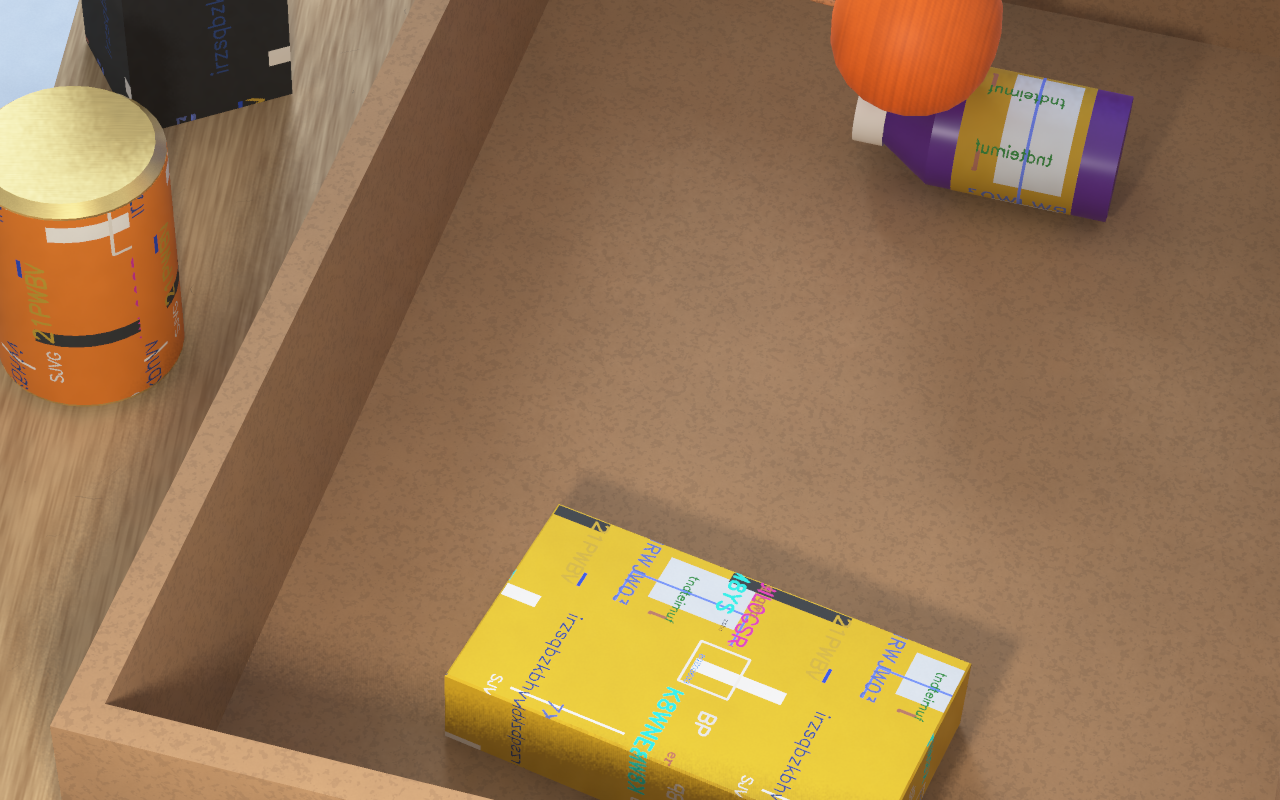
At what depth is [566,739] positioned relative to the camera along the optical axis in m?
1.086

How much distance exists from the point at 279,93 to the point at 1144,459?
1.347 feet

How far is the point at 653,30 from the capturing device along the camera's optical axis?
1.393m

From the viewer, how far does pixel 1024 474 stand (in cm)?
121.9

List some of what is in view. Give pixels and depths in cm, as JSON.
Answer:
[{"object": "box", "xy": [693, 681], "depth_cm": 109.6}]

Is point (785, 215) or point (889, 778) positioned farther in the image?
point (785, 215)

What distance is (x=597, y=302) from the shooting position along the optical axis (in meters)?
1.274

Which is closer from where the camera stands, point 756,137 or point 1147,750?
point 1147,750

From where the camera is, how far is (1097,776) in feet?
3.674

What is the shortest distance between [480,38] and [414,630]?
0.272 metres

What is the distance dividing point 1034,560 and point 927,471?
0.059 meters

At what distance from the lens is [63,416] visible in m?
1.222

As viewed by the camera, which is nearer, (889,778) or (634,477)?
(889,778)

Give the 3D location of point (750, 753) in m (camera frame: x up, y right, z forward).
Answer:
(-0.123, 0.038, 1.075)

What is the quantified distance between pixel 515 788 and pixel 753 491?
0.169m

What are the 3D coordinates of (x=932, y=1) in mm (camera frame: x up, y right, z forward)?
(158, 116, 1231)

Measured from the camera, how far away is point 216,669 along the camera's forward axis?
1099 mm

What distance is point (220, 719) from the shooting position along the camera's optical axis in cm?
112.0
